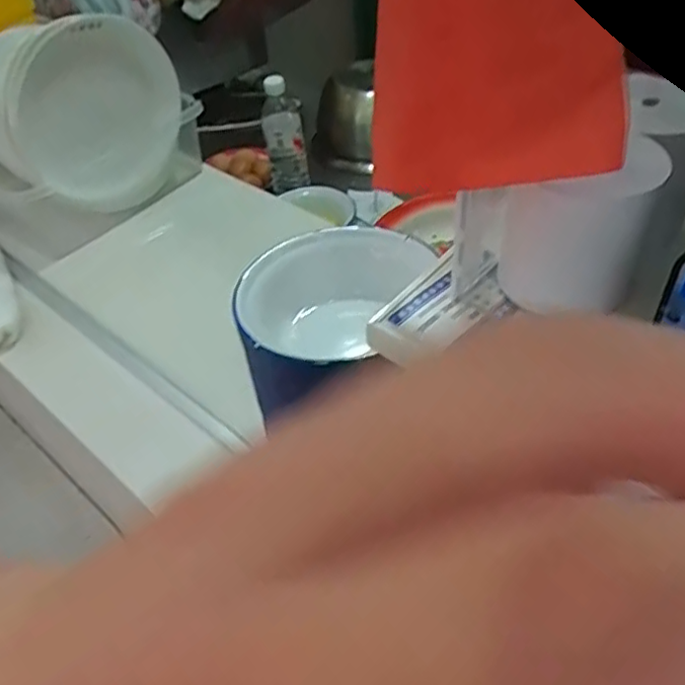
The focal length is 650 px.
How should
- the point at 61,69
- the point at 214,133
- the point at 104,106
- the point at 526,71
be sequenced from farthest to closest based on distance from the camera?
the point at 214,133
the point at 104,106
the point at 61,69
the point at 526,71

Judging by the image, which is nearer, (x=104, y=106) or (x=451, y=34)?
(x=451, y=34)

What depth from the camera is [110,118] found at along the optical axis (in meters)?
0.791

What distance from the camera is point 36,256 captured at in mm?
891

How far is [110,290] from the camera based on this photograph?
95.0 cm

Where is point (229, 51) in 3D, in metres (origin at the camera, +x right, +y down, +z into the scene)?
(-0.236, -0.608, 1.351)

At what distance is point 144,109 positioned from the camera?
0.829m

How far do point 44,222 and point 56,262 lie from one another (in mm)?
54

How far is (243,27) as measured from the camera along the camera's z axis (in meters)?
1.324

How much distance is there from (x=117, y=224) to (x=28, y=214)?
116 mm

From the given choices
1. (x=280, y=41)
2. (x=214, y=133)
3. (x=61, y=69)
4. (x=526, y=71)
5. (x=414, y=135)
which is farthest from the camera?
(x=280, y=41)

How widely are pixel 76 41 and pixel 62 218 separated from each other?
23.0 cm

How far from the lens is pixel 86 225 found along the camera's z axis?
88.0cm

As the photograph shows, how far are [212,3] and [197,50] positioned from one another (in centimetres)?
9.5

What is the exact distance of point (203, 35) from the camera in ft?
4.095

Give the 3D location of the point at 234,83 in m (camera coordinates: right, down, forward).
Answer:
(-0.242, -0.580, 1.451)

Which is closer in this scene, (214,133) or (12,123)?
(12,123)

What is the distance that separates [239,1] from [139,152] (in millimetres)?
577

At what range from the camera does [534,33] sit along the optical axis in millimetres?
236

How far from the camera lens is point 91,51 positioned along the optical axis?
735 millimetres

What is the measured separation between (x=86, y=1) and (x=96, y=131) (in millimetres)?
447

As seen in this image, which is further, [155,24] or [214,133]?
[214,133]

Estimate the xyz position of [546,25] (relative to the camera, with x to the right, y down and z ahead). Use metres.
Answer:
(0.073, -0.113, 0.232)
